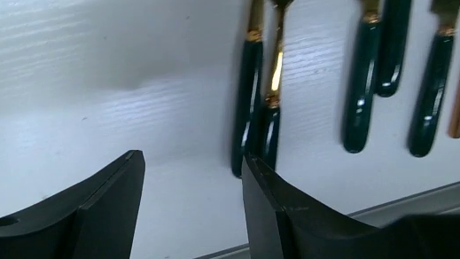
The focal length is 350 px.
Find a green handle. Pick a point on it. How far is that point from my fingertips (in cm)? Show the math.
Where the fingertips would meet: pixel (189, 161), depth ≈ 14.9 cm
Green handle: pixel (429, 105), depth ≈ 21.1 cm
Ahead = object depth − fingertip depth = 21.1 − 14.9 = 6.2 cm
Right of the fingertips ≈ 14.4 cm
Down from the fingertips ≈ -2.7 cm
Distance = √(ahead² + right² + down²) = √(6.2² + 14.4² + (-2.7)²) = 15.9 cm
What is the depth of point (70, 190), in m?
0.100
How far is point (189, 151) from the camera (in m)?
0.201
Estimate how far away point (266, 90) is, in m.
0.189
